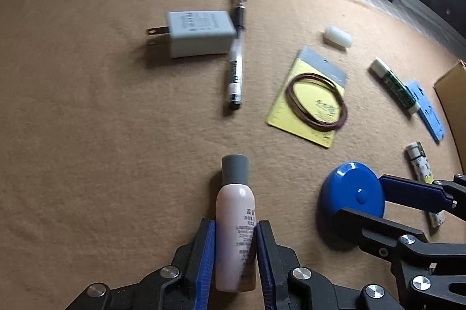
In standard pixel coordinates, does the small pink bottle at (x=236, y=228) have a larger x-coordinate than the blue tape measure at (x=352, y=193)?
no
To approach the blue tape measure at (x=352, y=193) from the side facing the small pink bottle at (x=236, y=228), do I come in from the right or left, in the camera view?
left
